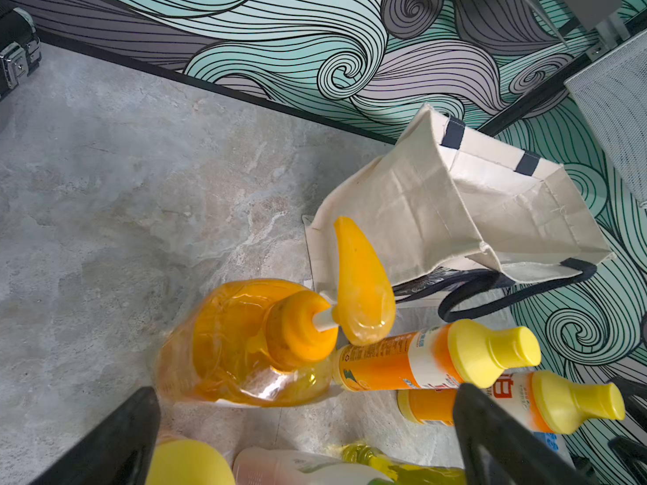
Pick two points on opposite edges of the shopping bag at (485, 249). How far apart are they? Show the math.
Real span ≈ 29.5 cm
Edges: (341, 184), (564, 285)
Span in pixels = √((564 − 341)² + (285 − 184)²) = 245 px
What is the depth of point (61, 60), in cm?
37.2
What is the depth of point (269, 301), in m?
0.173
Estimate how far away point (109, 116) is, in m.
0.378
